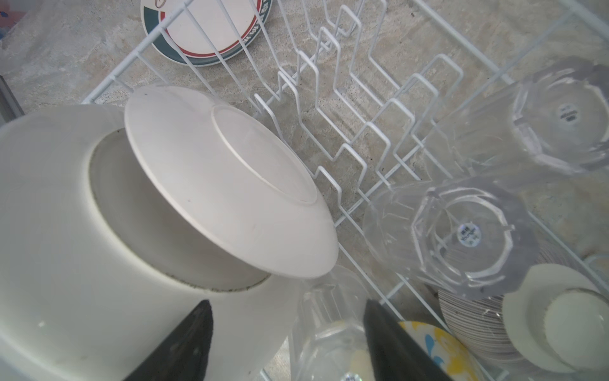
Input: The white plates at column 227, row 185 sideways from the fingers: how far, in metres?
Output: Left 0.029 metres.
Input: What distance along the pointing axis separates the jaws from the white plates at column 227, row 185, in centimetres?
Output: 3.7 centimetres.
